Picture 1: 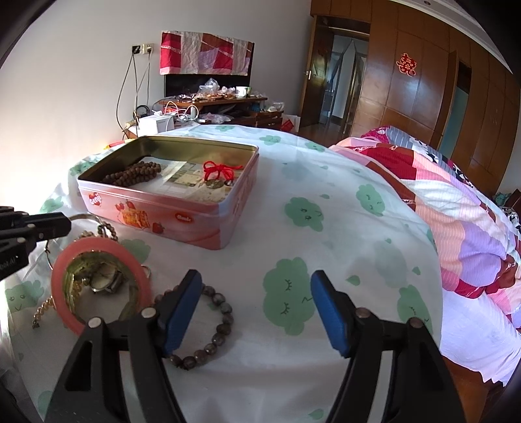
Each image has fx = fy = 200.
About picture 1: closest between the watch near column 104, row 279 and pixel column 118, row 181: the watch near column 104, row 279
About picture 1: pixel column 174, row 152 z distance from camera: 28.1 cm
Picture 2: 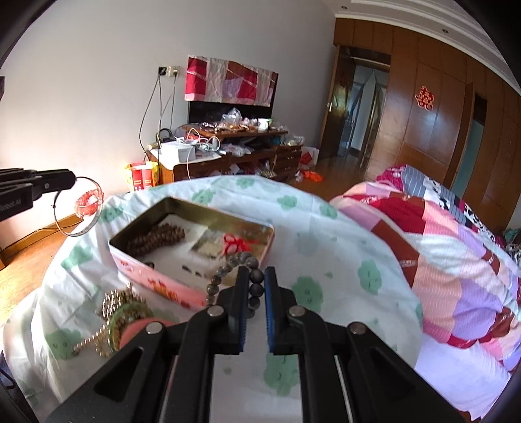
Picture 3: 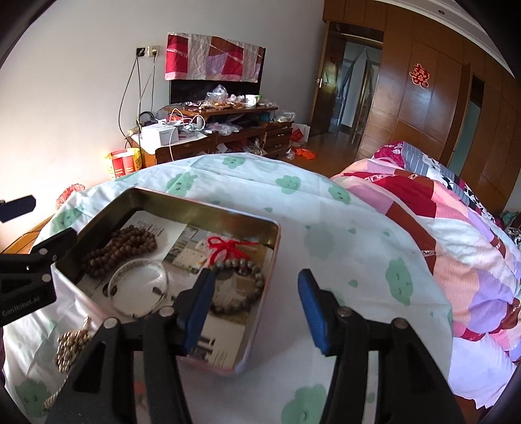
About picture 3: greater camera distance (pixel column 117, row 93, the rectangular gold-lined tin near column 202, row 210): pixel column 117, row 93
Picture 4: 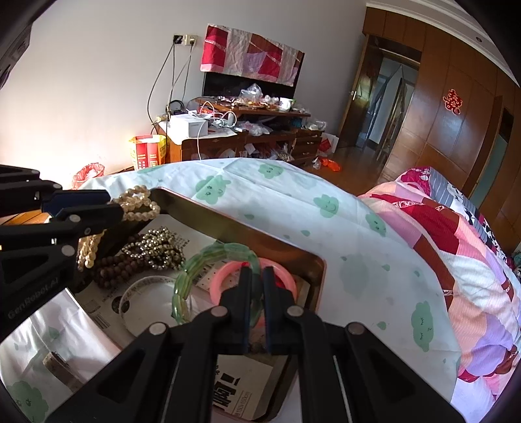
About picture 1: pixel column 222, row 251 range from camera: 16.9 cm
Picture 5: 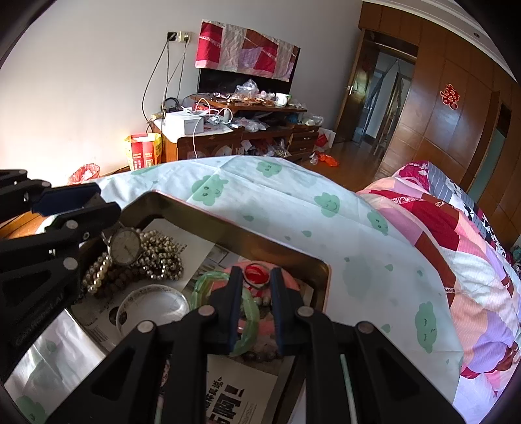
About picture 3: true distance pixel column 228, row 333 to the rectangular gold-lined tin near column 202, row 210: 13.1 cm
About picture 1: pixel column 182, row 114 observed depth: 113.7 cm
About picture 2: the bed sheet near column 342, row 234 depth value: 36.0 cm
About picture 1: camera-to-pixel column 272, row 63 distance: 178.9 cm
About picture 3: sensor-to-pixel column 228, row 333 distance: 14.8 cm
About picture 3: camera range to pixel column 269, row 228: 20.6 cm
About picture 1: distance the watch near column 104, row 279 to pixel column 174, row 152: 22.4 cm
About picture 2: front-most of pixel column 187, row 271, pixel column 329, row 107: pixel column 187, row 271
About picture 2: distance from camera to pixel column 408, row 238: 46.9 cm
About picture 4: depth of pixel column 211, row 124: 107.1 cm
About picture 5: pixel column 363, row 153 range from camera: 304.8 cm
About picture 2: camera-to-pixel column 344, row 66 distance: 223.5 cm
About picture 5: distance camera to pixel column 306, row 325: 7.0 cm
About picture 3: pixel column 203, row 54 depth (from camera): 98.4 cm
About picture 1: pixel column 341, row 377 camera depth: 8.8 cm
